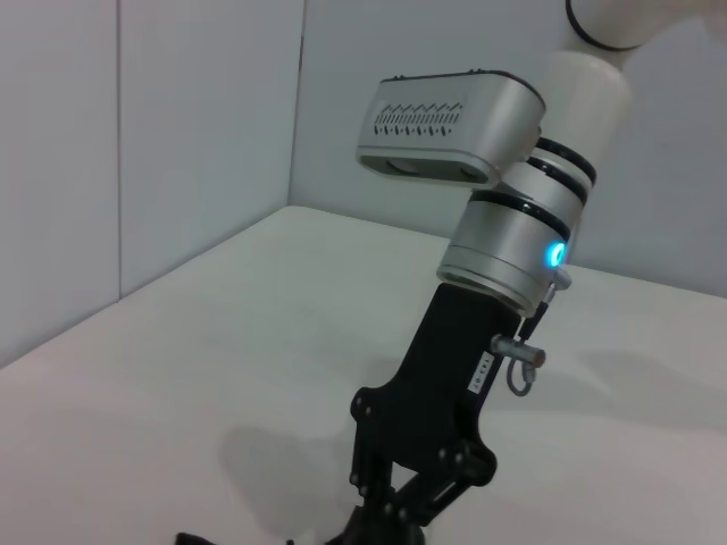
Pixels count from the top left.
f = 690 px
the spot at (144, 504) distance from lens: 41.4 centimetres
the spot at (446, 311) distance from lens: 36.4 centimetres
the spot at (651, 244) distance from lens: 86.2 centimetres
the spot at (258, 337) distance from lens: 61.5 centimetres
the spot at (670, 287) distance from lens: 86.2 centimetres
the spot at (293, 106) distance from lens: 91.9 centimetres
